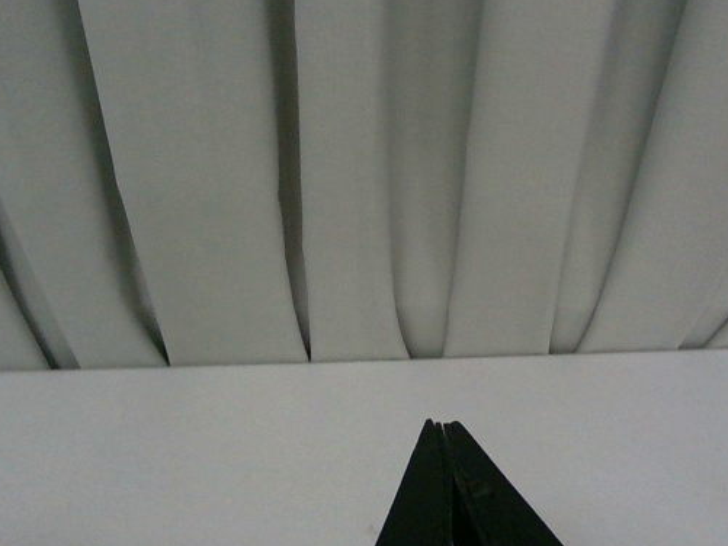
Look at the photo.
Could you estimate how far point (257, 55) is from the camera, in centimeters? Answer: 37.4 centimeters
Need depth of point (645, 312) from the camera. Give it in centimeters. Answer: 50.7 centimeters
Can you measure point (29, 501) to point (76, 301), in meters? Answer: 0.160 meters
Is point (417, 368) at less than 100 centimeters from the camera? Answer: Yes
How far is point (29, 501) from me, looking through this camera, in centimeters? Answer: 40.8 centimeters
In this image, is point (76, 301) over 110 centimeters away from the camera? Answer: No
